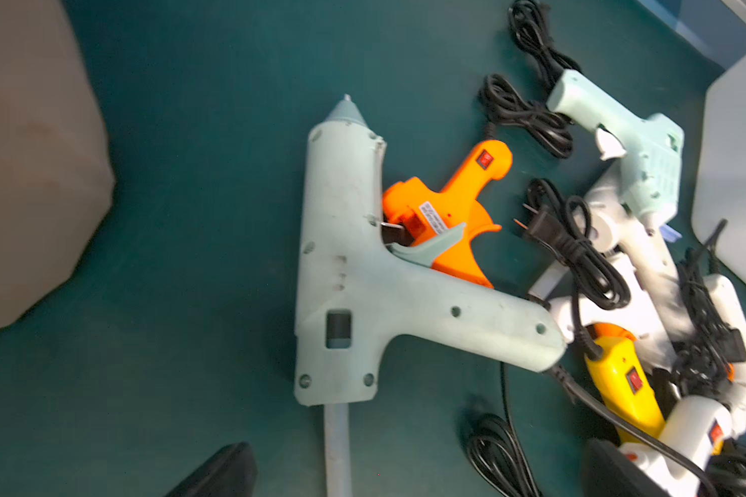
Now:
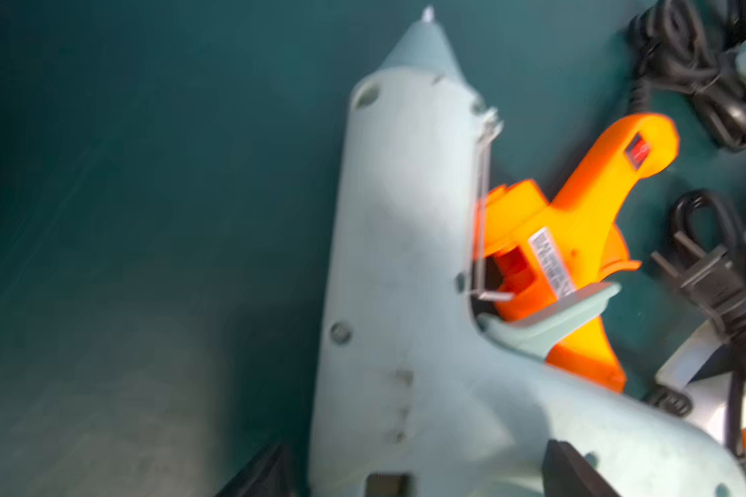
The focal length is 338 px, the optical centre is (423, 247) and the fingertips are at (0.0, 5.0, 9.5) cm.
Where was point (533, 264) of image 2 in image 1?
[424, 221]
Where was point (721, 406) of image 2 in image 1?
[566, 304]
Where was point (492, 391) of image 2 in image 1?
[392, 272]
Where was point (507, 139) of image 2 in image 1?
[409, 162]
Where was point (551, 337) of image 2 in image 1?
[431, 254]
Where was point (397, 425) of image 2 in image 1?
[339, 282]
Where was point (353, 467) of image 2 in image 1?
[318, 305]
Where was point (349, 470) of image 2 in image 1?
[316, 307]
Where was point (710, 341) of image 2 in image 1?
[560, 269]
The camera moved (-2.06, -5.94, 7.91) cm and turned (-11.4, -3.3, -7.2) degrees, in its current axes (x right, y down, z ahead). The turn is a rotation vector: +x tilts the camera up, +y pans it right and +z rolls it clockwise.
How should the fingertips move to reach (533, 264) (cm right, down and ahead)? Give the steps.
In image 1: (424, 221)
Lens distortion: small
With the camera's turn undone = (424, 221) rotated by (11.4, 3.3, 7.2) degrees = (452, 153)
Disparity in y = 153 − 264 = -111 px
Pixels from centre = 153 − 247 = -94 px
Depth = (focal length × move down − pixels from centre × move ahead) ÷ disparity = (338 × (-5.94) − (-94) × 7.91) ÷ (-111) = (-2007.72 − (-743.54)) ÷ (-111) = -1264.18 ÷ (-111) = 11.4 cm
Right of the camera = (x − centre x) × depth ÷ focal length = (533 − 423) × 11.4 ÷ 338 = 3.7 cm
Down from the camera = (y − centre y) × depth ÷ focal length = (264 − 247) × 11.4 ÷ 338 = 0.6 cm
Offset = (right, down, depth) − fingertips = (3.7, 0.6, 11.4) − (0.0, 5.0, 9.5) = (3.7, -4.4, 1.9) cm
Between the fingers? no
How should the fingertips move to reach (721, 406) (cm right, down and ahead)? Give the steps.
In image 1: (566, 304)
Lens distortion: small
With the camera's turn undone = (566, 304) rotated by (11.4, 3.3, 7.2) degrees = (582, 256)
Disparity in y = 256 − 406 = -150 px
Pixels from centre = 256 − 247 = 9 px
Depth = (focal length × move down − pixels from centre × move ahead) ÷ disparity = (338 × (-5.94) − 9 × 7.91) ÷ (-150) = (-2007.72 − 71.19) ÷ (-150) = -2078.91 ÷ (-150) = 13.9 cm
Right of the camera ≈ 12.3 cm
Down from the camera ≈ 6.1 cm
Offset = (right, down, depth) − fingertips = (12.3, 6.1, 13.9) − (0.0, 5.0, 9.5) = (12.3, 1.1, 4.4) cm
Between the fingers? no
